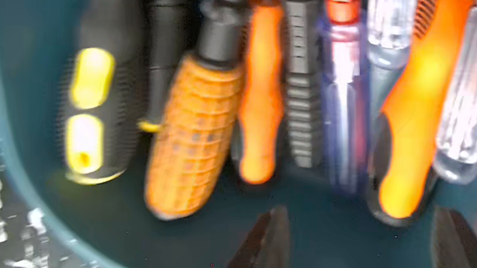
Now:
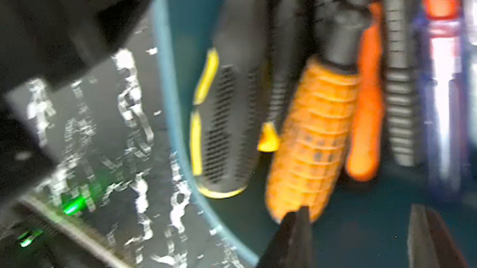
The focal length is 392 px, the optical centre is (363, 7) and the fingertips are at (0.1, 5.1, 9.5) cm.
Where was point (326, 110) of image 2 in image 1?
[201, 106]
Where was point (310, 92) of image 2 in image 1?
[185, 88]
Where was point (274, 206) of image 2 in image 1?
[154, 203]
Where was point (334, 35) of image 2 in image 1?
[208, 31]
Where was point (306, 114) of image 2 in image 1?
[181, 111]
